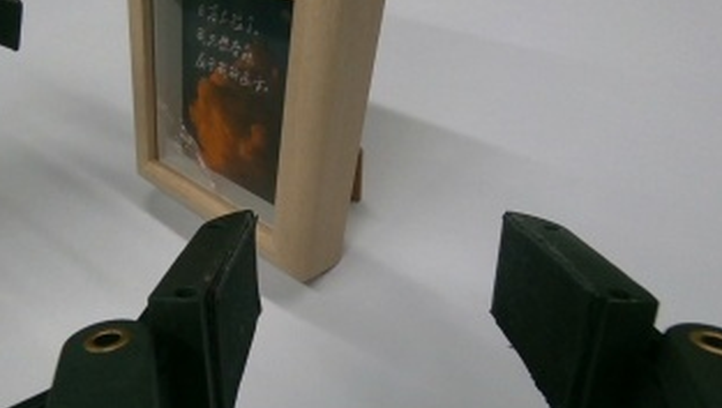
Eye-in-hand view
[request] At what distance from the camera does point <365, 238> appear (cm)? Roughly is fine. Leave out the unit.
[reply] 23
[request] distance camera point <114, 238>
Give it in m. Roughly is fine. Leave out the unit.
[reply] 0.25
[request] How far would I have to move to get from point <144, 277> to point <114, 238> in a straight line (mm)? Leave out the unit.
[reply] 35
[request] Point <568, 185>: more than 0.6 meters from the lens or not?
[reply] No.
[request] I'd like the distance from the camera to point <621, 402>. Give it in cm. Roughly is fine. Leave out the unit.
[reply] 8
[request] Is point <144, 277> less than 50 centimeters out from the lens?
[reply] Yes.
